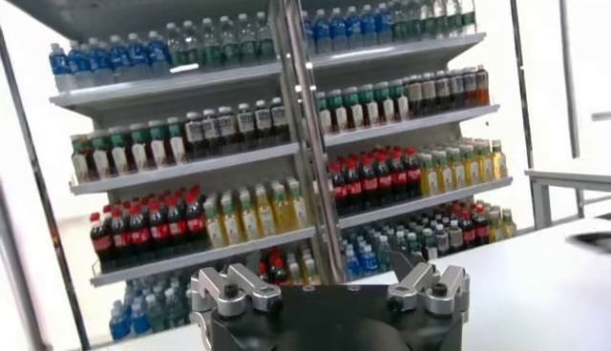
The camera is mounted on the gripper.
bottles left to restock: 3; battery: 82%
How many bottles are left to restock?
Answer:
There are 3 bottles left to restock.
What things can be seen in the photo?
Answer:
Drink bottles, shelves, white table, gripper
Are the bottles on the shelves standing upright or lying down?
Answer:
Standing upright
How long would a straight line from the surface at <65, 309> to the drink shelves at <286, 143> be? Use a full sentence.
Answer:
The segment joining the surface at <65, 309> and the drink shelves at <286, 143> has a length of 5.4 feet.
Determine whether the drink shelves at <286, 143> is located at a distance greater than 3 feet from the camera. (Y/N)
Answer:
Y.
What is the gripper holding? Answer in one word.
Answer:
Nothing
